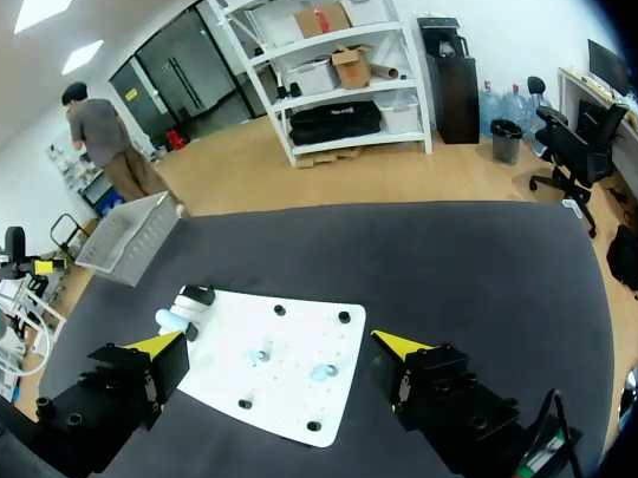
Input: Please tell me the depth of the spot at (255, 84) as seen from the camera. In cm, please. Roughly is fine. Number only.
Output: 152
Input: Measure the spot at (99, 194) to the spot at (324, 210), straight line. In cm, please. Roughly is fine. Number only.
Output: 416
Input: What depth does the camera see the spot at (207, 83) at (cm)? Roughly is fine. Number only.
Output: 295
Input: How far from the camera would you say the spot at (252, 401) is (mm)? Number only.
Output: 222
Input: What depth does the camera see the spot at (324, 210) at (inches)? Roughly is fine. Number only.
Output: 16
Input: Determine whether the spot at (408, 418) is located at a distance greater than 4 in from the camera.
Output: Nope.
